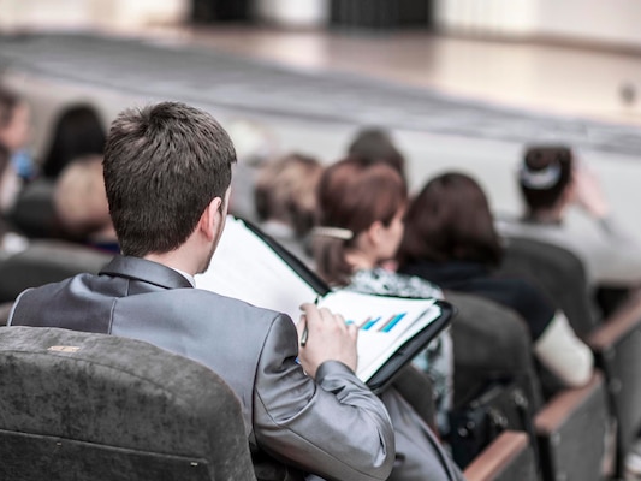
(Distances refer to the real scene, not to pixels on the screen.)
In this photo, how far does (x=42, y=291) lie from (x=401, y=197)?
106 cm

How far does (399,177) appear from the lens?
2642 millimetres

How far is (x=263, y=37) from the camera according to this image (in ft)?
33.9

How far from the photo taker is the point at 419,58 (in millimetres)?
8865

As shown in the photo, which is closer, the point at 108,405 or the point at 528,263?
the point at 108,405

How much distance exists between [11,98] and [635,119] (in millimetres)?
3016

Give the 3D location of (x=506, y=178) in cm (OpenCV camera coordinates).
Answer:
(85, -28, 547)

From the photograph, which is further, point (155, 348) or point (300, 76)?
point (300, 76)

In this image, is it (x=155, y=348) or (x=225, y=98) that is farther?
(x=225, y=98)

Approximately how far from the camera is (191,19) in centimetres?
1179

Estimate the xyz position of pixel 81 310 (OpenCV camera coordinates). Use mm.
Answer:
(-330, 97, 1650)

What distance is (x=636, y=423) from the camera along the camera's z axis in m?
3.72

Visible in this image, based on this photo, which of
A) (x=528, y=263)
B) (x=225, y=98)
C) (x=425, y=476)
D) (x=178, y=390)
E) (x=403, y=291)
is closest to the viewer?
(x=178, y=390)

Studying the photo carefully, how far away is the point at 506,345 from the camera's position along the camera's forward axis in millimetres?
2673

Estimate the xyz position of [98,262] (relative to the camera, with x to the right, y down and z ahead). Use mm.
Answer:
(-566, 57, 3044)

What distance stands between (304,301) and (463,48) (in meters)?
7.83

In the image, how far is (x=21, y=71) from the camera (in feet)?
26.2

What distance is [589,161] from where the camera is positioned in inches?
208

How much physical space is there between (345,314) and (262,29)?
936 centimetres

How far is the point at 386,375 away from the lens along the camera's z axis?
1815 mm

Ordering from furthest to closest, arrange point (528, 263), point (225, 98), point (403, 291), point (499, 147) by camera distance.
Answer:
point (225, 98) > point (499, 147) > point (528, 263) > point (403, 291)

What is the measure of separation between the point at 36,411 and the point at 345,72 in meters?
6.68

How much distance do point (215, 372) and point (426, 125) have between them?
4.67 m
